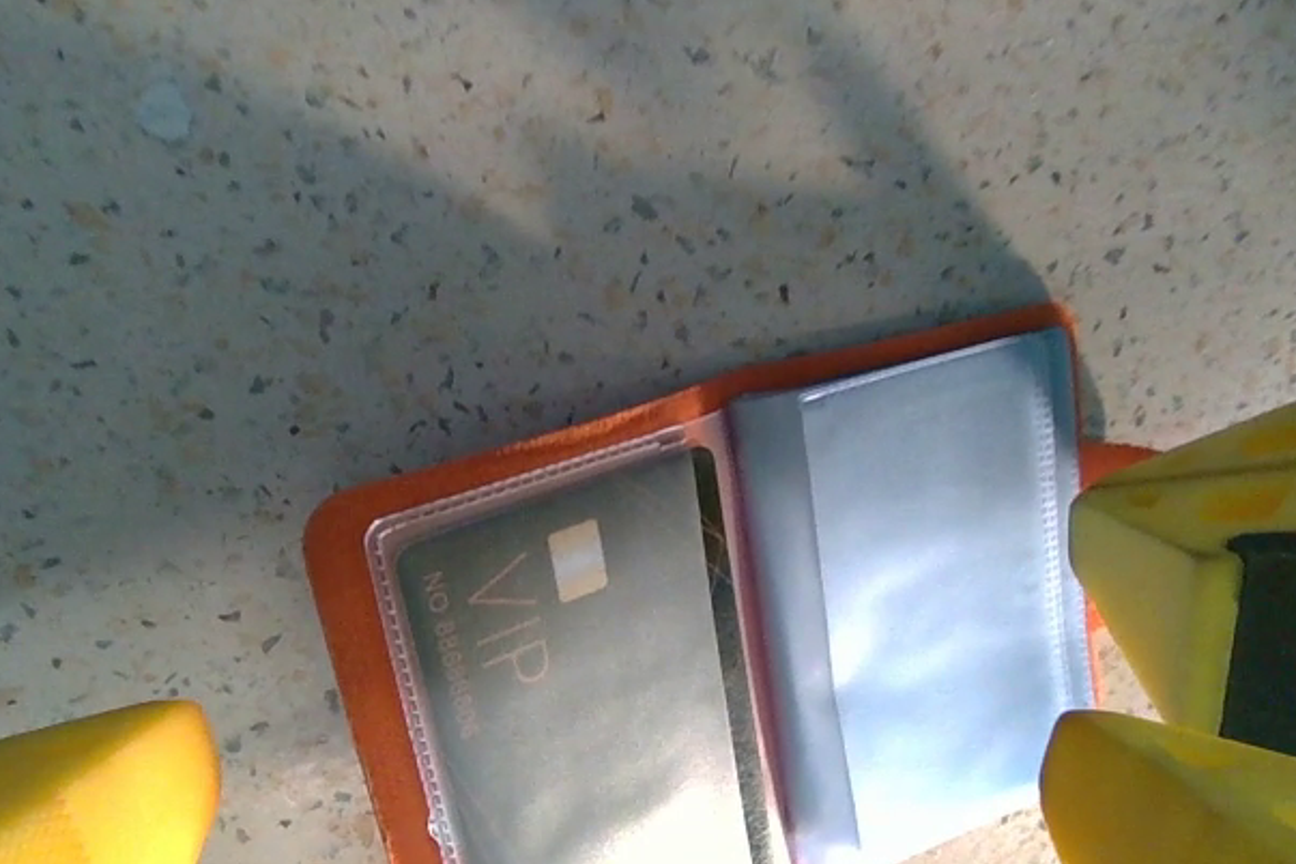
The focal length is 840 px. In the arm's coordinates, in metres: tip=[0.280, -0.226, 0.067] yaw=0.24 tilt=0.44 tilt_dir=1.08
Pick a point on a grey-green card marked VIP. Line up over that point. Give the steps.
Grey-green card marked VIP: at (572, 684)
Going straight down, the gripper lands at: (556, 636)
Error right in the image ≈ 0.002 m
Error up in the image ≈ -0.009 m
Image right, in the arm's axes = (cos(yaw), sin(yaw)) = (cos(0.24), sin(0.24)) = (0.971, 0.238)
Image up, in the arm's axes = (-sin(yaw), cos(yaw)) = (-0.238, 0.971)
Move = error right * image right + error up * image up = 0.002 * (0.971, 0.238) + (-0.009) * (-0.238, 0.971) = (0.004, -0.008) m
Target = tip + move = (0.280, -0.226) + (0.004, -0.008) = (0.284, -0.234) m
Length of the move = sqrt(0.004^2 + (-0.008)^2) = 0.009 m
Already lined up (within 0.02 m)? 0.009 < 0.02, so yes
